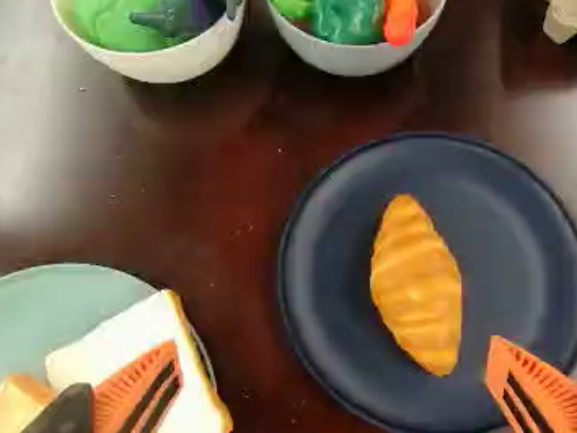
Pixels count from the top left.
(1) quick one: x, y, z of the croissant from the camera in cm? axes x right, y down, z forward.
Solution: (5.8, 0.5, 28.4)
